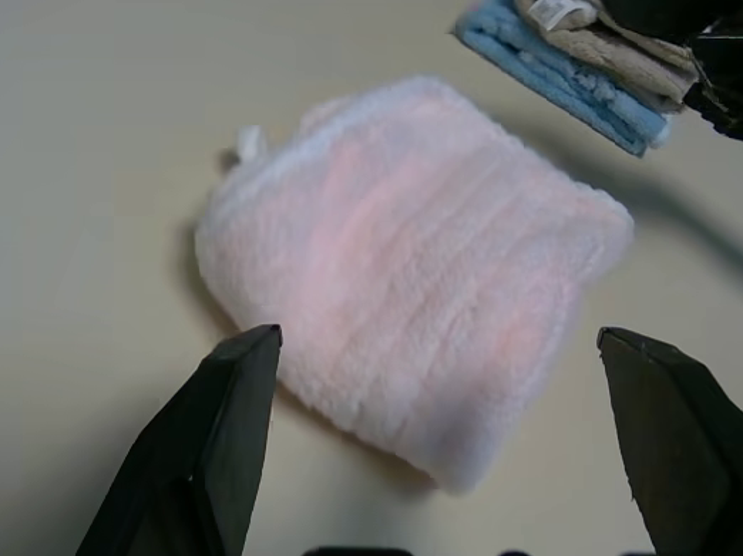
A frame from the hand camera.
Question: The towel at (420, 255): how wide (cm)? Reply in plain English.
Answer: Roughly 12.8 centimeters.

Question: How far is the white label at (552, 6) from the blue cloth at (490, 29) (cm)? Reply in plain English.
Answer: About 4.7 centimeters, straight-line.

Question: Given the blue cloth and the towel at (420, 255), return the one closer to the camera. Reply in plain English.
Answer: That would be the towel.

